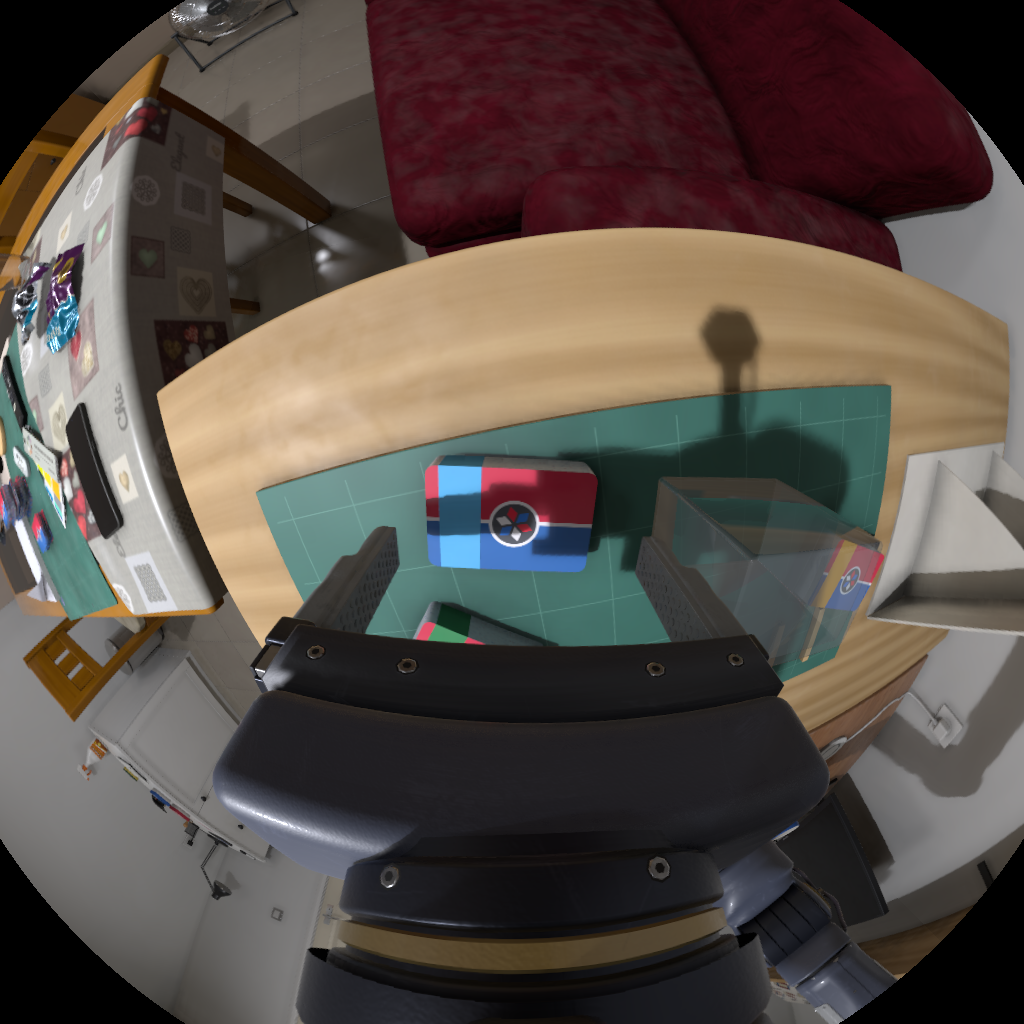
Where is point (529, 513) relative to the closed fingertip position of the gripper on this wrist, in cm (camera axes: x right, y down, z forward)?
(0.6, -1.7, 2.7)

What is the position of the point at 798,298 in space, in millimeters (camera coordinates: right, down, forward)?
(195, -145, 164)

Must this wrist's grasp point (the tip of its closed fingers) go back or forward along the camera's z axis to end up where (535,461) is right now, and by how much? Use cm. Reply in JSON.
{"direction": "forward", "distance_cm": 3.4}

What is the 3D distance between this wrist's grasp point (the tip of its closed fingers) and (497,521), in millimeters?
33

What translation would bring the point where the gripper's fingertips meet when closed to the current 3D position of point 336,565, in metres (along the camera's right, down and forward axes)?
(-0.068, 0.002, -0.040)

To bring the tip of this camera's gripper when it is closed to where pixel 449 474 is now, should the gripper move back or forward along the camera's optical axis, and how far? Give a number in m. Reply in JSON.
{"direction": "forward", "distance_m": 0.019}

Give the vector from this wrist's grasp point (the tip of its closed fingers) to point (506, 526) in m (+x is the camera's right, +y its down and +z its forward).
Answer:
(-0.006, -0.010, 0.030)

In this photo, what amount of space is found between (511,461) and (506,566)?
0.189 feet

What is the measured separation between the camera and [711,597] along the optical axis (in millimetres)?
113

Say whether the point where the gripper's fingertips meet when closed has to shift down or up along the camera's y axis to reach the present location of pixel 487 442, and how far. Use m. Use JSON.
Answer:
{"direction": "up", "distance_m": 0.056}

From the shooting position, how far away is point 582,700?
0.060 metres

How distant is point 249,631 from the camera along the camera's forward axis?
1.338m

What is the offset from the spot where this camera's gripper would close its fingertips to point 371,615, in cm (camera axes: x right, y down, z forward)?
(-5.5, 2.0, -3.8)

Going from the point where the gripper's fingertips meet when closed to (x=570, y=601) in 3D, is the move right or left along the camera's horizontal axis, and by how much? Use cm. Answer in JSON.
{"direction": "right", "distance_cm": 3.6}

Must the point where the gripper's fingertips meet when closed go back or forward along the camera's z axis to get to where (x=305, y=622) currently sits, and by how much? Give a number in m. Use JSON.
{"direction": "back", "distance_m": 0.076}

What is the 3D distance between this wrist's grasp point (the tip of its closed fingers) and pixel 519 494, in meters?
0.035

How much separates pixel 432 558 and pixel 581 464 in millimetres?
97

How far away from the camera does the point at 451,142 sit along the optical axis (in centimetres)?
37.6

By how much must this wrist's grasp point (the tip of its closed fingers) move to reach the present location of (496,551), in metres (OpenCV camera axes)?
(-0.012, 0.004, 0.035)

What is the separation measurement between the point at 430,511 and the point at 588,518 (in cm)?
8.3
